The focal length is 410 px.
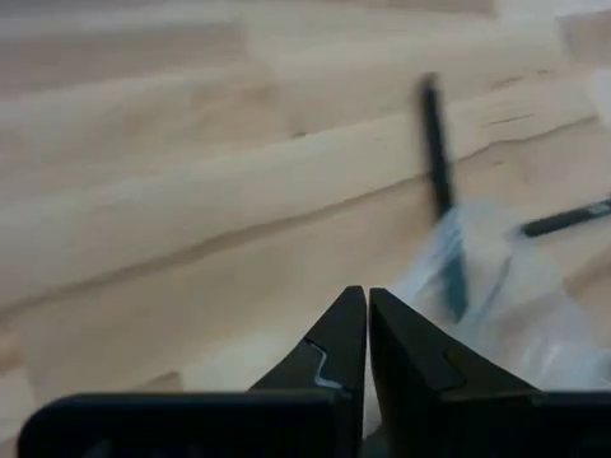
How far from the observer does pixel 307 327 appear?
20.8 centimetres

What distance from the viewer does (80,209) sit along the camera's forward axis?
7.20 inches

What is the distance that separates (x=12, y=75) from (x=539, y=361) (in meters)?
0.318

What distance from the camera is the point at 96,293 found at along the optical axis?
7.13 inches

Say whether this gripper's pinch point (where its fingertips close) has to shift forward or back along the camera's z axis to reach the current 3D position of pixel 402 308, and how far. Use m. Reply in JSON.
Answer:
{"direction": "back", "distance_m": 0.018}

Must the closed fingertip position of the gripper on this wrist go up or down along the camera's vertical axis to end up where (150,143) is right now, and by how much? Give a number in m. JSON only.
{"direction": "up", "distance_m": 0.060}

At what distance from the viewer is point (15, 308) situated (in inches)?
6.76

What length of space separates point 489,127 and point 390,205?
0.303ft

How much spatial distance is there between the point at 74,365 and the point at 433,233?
0.190 meters

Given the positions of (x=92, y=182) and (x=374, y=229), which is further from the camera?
(x=374, y=229)

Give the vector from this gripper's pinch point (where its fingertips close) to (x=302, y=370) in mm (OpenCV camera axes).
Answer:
(-17, 2, -45)

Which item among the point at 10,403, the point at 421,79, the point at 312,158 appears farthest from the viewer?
the point at 421,79

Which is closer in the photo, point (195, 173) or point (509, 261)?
point (195, 173)

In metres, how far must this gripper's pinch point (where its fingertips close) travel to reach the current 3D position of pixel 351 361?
0.043

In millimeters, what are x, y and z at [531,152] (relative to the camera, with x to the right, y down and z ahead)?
(152, -52, 268)

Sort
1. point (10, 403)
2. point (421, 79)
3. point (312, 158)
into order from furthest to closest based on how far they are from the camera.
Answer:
1. point (421, 79)
2. point (312, 158)
3. point (10, 403)

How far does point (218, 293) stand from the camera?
0.644 ft

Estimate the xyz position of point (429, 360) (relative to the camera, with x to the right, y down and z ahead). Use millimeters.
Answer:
(20, 21, 66)

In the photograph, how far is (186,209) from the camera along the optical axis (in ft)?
0.644

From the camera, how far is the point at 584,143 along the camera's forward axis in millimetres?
285

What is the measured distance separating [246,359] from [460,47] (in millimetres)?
227

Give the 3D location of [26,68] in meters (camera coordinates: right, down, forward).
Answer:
(-0.119, -0.069, 0.183)

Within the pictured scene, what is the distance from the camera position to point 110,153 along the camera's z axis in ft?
0.620

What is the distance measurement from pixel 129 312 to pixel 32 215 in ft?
0.184

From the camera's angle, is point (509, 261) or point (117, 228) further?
point (509, 261)

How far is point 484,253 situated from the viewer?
24.6 centimetres

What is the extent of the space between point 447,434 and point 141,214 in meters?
0.169
